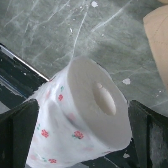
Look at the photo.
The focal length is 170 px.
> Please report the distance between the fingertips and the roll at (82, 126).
2.3 centimeters
